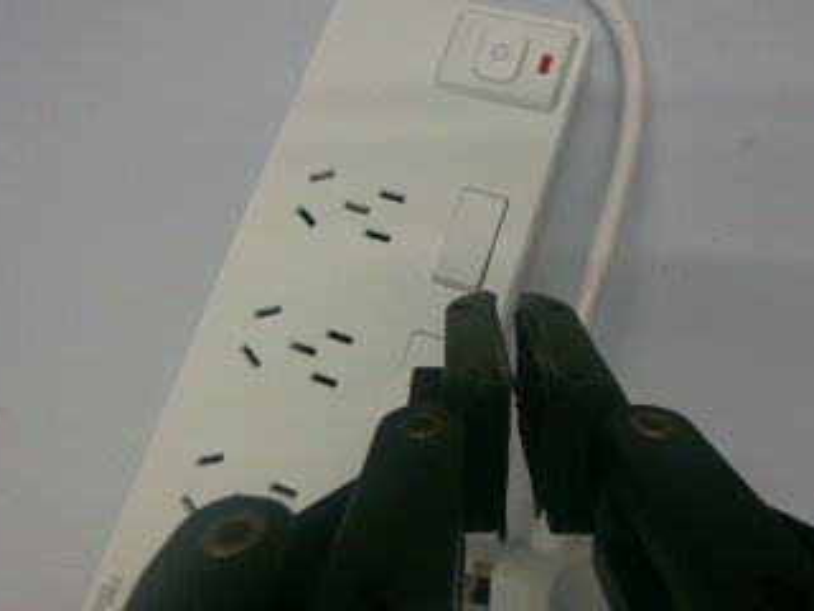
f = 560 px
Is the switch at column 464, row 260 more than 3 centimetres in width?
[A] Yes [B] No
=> [B] No
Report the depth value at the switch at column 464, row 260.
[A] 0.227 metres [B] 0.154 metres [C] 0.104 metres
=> [B] 0.154 metres
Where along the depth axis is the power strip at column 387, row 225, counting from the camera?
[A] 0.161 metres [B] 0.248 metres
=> [A] 0.161 metres
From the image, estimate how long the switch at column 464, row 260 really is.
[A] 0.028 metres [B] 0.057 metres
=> [A] 0.028 metres
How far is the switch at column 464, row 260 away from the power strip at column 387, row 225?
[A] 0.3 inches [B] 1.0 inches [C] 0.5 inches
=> [B] 1.0 inches
